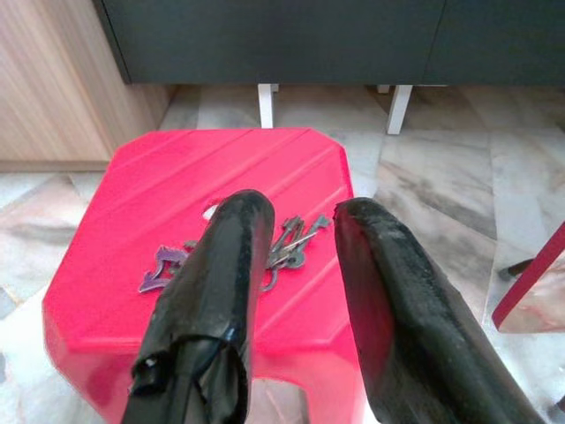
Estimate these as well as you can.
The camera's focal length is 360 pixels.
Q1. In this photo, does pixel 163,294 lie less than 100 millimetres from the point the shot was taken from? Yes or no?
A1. Yes.

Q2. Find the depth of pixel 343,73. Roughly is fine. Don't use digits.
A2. Nine hundred one millimetres.

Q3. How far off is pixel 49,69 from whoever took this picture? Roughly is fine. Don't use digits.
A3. Seven hundred forty-four millimetres.

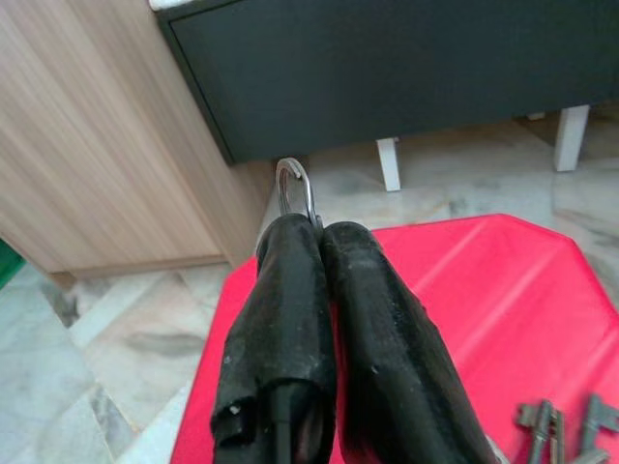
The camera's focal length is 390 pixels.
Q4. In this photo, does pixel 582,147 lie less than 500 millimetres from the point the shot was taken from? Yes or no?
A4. No.

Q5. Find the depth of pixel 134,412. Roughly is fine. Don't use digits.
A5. Seven hundred seventy-seven millimetres.

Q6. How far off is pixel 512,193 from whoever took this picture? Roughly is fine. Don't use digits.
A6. Nine hundred thirteen millimetres.

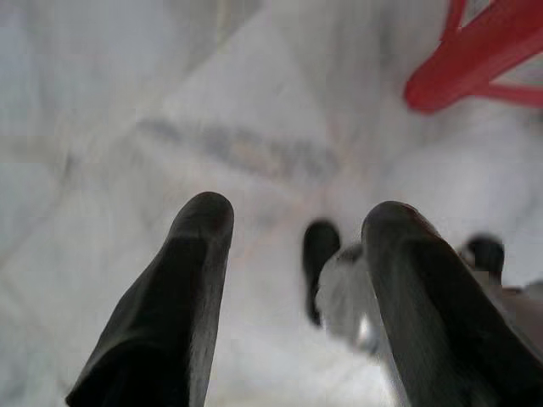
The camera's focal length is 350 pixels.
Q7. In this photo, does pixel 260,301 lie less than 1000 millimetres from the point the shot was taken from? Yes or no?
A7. Yes.

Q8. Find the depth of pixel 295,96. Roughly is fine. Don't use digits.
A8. Six hundred forty-one millimetres.

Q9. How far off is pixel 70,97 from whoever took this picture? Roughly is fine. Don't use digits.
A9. Six hundred fifty-eight millimetres.

